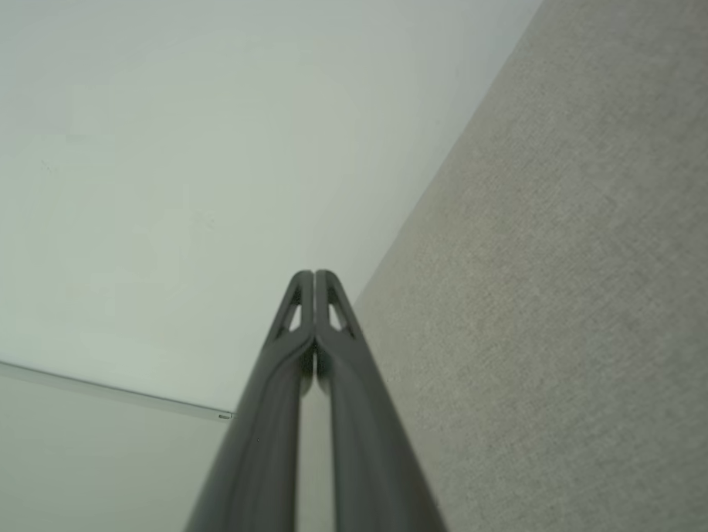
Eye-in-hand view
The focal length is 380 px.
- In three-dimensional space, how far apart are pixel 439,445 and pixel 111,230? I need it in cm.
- That's roughly 69.8cm.
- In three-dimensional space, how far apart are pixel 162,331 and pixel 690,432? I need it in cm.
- That's roughly 91.2cm.
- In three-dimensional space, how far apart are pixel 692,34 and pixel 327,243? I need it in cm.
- That's roughly 56.5cm.
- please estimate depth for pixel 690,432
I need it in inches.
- I'd say 5.7in.
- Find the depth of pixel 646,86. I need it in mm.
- Estimated at 198mm.
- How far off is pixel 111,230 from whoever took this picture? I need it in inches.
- 26.6in, roughly.
